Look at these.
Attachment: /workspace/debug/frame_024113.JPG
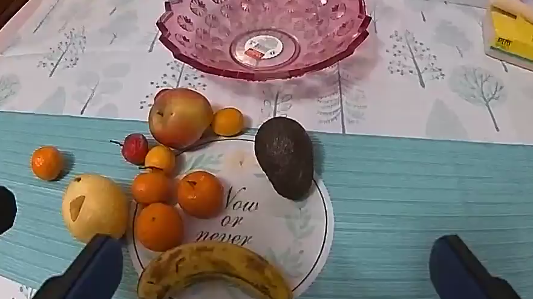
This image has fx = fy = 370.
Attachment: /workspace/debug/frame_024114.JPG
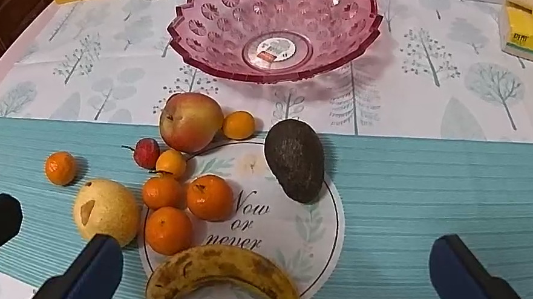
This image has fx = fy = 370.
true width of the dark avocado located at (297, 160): 5.4 cm.
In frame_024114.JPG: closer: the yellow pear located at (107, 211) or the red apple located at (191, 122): The yellow pear.
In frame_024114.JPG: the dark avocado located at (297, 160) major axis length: 8.2 cm.
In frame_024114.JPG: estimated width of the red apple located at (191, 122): 6.9 cm.
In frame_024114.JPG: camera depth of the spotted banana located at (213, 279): 29.8 cm.
